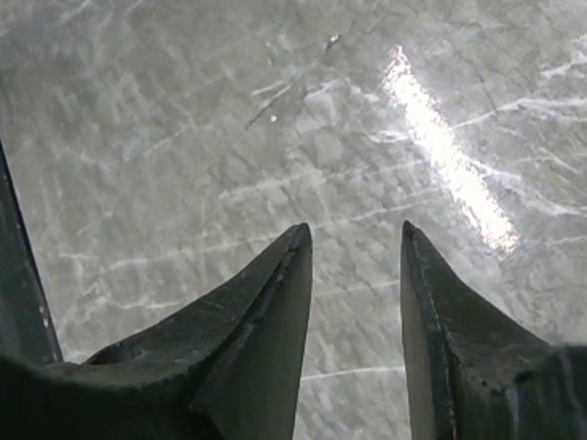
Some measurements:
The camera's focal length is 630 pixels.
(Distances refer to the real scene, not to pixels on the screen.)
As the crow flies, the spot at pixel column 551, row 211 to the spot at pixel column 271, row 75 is 175 mm.
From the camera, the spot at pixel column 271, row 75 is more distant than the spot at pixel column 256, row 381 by 262 mm.
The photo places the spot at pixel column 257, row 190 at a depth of 358 mm.
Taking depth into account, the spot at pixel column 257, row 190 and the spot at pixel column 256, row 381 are 272 mm apart.
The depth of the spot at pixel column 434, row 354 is 79 mm.
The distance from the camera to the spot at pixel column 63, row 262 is 487 mm.
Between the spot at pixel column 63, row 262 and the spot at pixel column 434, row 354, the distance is 448 mm.
